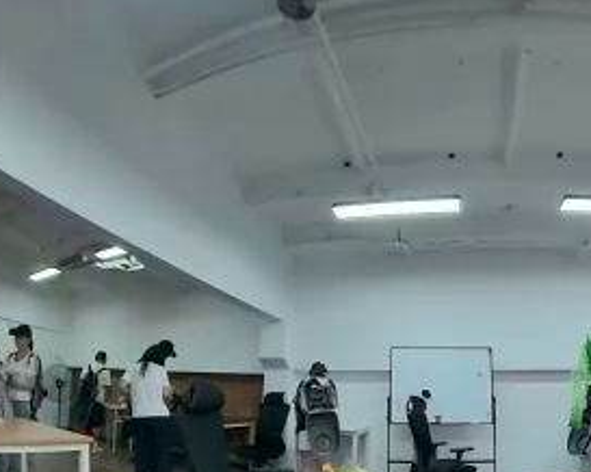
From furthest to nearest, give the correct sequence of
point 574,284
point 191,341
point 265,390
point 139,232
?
point 191,341, point 265,390, point 574,284, point 139,232

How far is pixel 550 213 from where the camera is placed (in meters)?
2.961

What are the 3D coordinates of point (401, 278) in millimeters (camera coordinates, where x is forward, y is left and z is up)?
(3971, -1302, -491)

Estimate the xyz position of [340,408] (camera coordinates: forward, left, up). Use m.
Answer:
(3.627, -0.454, -2.071)

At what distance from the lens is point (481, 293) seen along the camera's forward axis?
135.02 inches

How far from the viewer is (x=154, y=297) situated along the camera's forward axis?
5.679m

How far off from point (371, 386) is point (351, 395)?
0.274 meters

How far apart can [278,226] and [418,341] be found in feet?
7.465

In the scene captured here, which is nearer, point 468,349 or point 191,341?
point 468,349

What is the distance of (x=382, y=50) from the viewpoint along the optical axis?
7.664 ft

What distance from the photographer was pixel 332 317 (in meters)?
4.135

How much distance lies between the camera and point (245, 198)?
3900 mm

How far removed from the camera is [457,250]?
12.543 ft

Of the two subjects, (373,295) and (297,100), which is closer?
(297,100)

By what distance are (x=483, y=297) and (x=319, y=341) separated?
2155mm

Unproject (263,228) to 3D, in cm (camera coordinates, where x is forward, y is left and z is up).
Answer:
(414.1, 38.0, 9.1)

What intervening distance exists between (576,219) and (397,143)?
7.347ft

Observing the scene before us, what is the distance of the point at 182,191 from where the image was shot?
10.059ft

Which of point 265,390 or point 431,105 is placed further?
point 265,390

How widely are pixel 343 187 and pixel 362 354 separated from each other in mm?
1950

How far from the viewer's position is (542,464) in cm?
219.8

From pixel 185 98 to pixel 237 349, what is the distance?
122.87 inches

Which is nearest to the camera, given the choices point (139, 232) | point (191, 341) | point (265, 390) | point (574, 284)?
point (139, 232)
